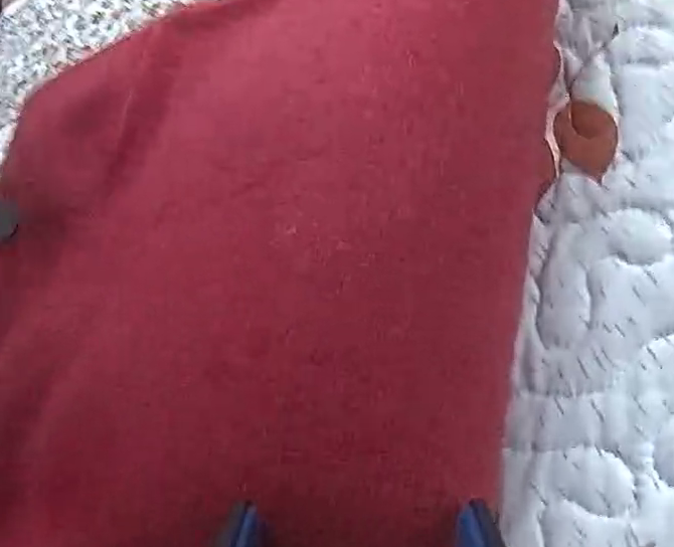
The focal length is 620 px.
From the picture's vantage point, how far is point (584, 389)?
14.8cm

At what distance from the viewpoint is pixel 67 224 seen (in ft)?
0.735

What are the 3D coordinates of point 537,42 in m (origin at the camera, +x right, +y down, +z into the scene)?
(0.055, -0.067, 0.161)

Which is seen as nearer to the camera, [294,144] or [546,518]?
[546,518]

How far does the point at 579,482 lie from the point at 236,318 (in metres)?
0.097

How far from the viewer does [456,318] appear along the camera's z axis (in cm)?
13.7

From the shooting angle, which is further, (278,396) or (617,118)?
(617,118)

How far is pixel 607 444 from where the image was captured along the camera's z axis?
0.460ft

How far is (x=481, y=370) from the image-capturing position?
5.39 inches

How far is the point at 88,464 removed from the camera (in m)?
0.168

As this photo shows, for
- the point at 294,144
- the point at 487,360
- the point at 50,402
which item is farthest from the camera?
the point at 50,402

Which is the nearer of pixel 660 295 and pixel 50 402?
pixel 660 295

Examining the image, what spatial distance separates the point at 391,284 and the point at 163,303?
0.069 meters

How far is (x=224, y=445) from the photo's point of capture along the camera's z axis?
143 mm

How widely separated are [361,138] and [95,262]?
107 mm

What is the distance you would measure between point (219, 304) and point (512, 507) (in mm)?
94

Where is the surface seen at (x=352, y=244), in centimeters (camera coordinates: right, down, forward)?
(0.4, -0.7, 14.5)

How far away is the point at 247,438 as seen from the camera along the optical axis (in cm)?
14.1

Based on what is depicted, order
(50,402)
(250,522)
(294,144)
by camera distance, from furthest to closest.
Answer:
1. (50,402)
2. (294,144)
3. (250,522)

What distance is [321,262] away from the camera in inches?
5.77

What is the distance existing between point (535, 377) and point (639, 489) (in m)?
0.041

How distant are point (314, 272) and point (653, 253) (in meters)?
0.088

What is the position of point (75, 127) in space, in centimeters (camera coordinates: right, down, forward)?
(-10.7, -6.3, 23.6)
